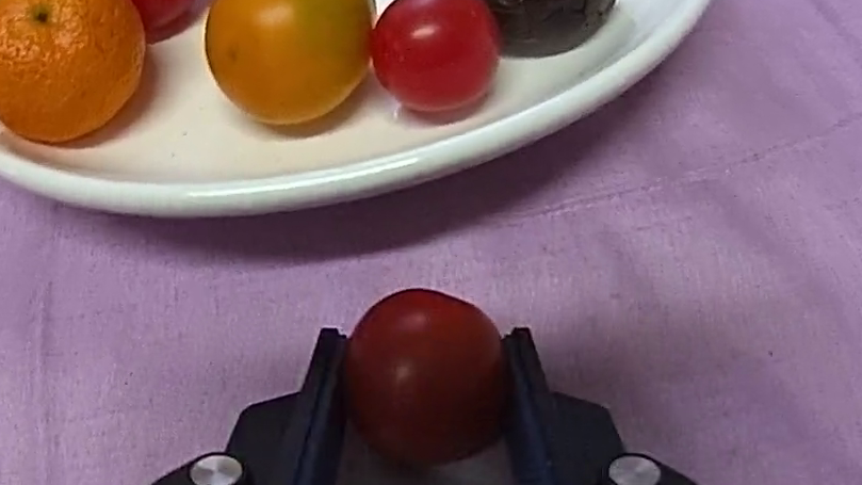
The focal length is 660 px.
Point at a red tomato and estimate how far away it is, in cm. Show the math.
Location: (426, 377)
Endpoints: (346, 379), (506, 379)
Size in pixels = 506 - 346 = 160 px
True size ≈ 2.7 cm
Depth = focal length × true size / size in pixels = 660 × 2.7 / 160 = 11.1 cm
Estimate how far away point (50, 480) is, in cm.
11.5
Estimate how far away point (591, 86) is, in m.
0.118
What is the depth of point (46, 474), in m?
0.115
